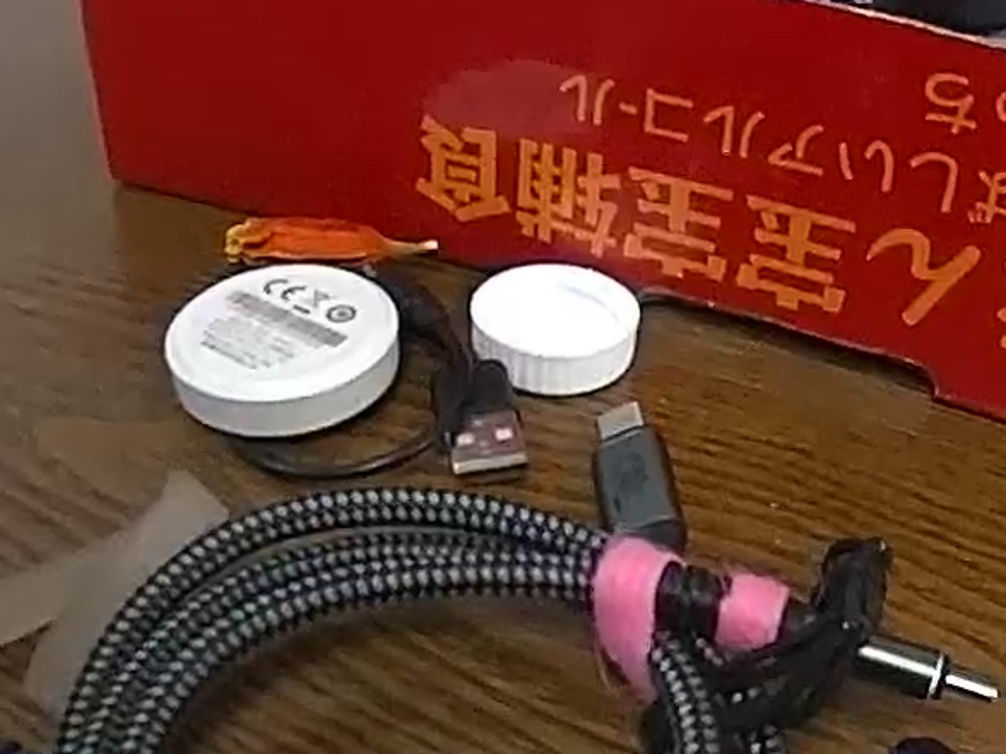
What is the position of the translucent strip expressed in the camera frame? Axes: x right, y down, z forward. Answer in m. -0.057, 0.018, 0.186
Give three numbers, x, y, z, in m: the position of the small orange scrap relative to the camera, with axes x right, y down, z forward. -0.034, -0.042, 0.247
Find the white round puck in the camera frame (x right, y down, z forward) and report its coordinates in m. -0.031, -0.018, 0.212
